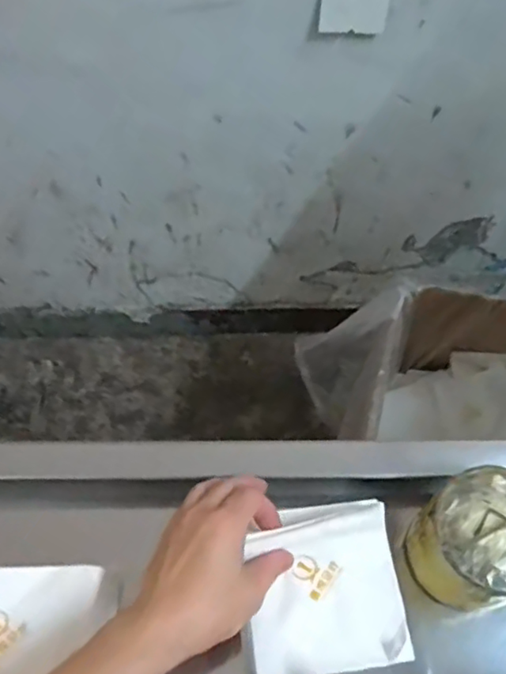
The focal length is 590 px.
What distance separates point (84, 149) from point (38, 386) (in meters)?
0.720

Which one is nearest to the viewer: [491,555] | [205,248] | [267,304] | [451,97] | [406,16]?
[491,555]

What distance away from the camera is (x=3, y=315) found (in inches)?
63.15

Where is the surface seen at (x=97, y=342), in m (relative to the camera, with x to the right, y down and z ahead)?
(-0.436, 0.023, 1.678)

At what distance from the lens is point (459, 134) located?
1126mm

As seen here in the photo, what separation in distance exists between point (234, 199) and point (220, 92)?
0.834ft

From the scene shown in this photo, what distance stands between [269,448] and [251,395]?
1.207 m

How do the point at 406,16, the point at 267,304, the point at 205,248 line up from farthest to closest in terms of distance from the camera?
the point at 267,304, the point at 205,248, the point at 406,16

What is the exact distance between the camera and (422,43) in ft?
3.171

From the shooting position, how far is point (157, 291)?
153.7cm

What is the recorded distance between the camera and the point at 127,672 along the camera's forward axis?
337 mm

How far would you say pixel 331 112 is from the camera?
3.597ft

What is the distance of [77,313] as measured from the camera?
161.0 centimetres

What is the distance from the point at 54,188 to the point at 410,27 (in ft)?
2.418

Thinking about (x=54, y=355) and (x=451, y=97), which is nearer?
(x=451, y=97)

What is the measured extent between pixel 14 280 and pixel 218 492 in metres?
1.230

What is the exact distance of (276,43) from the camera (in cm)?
98.8

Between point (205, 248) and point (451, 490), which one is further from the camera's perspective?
point (205, 248)

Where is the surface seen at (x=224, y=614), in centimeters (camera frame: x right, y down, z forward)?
(-1.9, 18.0, 37.2)

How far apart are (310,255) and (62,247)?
57.7 cm

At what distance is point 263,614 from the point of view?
42.6cm

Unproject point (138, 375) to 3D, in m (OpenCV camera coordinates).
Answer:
(-0.332, 0.117, 1.729)

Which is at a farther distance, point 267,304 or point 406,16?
point 267,304
